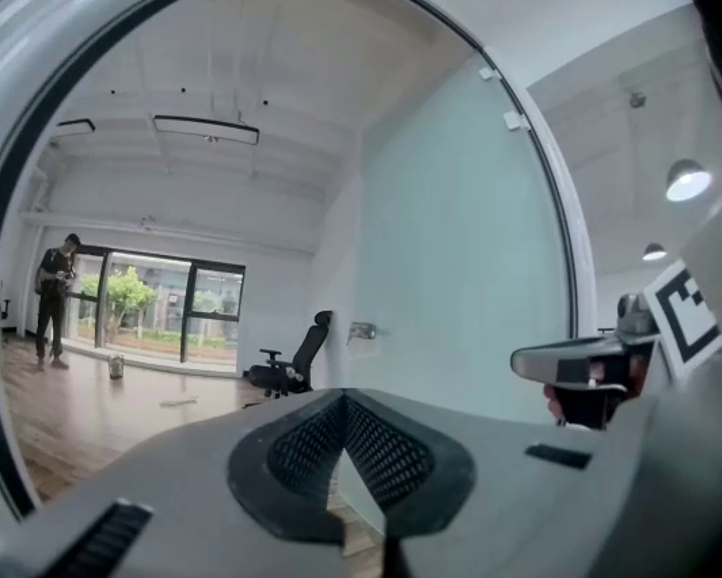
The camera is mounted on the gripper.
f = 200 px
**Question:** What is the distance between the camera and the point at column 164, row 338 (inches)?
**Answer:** 98.3 inches

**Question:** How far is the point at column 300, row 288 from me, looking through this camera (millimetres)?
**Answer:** 3321 millimetres

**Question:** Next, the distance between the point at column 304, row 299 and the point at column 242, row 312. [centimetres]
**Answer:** 103.9 centimetres

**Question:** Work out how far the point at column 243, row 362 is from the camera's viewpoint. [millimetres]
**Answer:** 2814 millimetres

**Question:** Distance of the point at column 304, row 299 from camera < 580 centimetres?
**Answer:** yes

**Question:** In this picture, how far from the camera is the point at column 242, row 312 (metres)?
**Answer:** 2.882 metres

